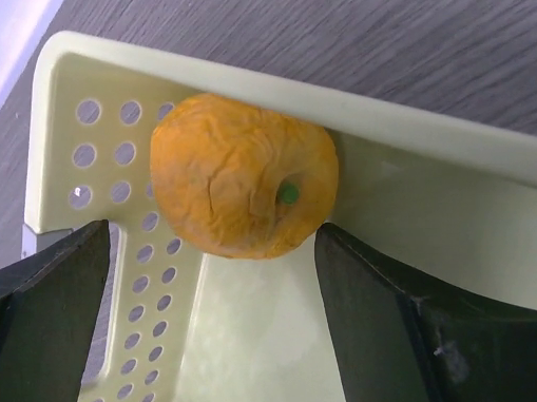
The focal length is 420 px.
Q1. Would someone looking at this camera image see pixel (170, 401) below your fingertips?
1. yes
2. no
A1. 1

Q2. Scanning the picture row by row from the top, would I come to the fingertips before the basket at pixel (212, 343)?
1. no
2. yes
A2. 2

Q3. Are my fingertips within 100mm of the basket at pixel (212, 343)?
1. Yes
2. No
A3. 1

